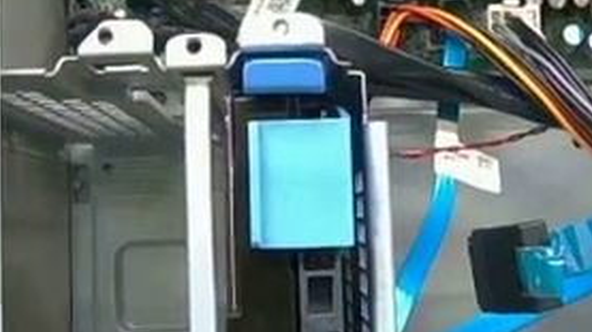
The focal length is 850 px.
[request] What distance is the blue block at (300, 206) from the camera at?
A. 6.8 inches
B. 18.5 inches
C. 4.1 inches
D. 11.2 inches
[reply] A
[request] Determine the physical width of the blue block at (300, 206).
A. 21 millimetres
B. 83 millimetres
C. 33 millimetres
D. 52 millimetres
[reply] A
